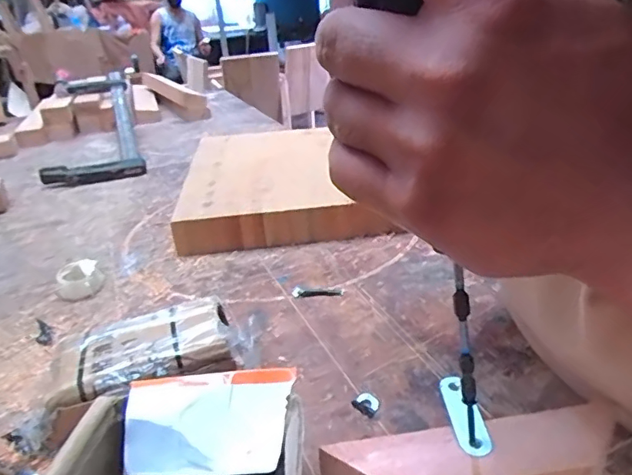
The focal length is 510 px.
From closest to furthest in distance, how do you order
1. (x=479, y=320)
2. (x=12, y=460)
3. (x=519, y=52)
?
(x=519, y=52), (x=12, y=460), (x=479, y=320)

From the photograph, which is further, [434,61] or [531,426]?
[531,426]

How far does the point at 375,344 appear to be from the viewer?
1.293 feet

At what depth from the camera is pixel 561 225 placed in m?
0.155

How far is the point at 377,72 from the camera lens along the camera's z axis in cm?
15.1

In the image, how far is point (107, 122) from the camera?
1.139 meters

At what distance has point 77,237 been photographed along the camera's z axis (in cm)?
62.3

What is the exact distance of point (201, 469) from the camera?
0.248 m

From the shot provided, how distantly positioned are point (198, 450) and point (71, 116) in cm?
100.5

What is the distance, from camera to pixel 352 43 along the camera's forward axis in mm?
155

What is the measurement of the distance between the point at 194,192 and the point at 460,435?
429 millimetres

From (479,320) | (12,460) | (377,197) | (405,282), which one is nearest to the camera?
(377,197)

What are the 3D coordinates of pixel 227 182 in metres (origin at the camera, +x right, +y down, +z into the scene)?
(-0.107, -0.067, 0.630)

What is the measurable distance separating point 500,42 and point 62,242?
1.946 feet

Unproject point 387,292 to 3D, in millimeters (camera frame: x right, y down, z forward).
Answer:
(64, 49, 456)

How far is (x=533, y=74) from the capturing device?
13.4 centimetres

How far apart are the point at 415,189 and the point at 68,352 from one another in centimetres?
28.7

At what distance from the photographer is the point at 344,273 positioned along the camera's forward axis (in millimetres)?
491

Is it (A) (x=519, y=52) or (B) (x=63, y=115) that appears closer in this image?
(A) (x=519, y=52)

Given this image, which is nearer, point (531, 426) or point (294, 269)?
point (531, 426)

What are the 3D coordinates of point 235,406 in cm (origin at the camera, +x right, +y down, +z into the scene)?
(-4.1, 8.6, 26.3)

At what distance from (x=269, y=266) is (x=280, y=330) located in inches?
4.36

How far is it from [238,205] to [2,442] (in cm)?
30.3
